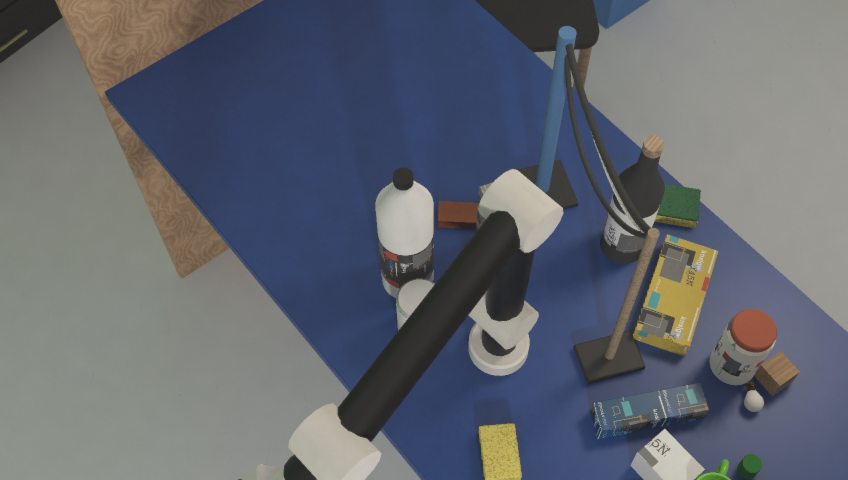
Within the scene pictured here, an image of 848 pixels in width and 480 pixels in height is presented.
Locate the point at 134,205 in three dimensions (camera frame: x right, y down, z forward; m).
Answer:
(-0.762, -0.091, 2.729)

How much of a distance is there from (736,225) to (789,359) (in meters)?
1.05

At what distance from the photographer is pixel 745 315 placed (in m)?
1.57

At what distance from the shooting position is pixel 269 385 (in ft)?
8.11

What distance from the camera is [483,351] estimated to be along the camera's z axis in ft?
5.44

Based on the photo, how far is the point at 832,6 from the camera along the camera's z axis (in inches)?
120.47

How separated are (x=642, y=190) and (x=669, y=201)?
22.7 centimetres

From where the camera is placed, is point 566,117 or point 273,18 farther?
point 273,18

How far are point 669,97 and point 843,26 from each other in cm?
59.5

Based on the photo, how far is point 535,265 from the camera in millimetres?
1777

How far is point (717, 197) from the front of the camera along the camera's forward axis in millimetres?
2727

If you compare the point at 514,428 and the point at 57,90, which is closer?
the point at 514,428

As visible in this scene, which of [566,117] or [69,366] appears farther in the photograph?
[69,366]

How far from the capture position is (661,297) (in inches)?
67.02

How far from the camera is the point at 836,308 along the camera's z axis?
2.56 meters

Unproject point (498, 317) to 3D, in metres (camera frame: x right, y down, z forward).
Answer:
(0.111, 0.115, 1.540)

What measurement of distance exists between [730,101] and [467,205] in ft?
4.47
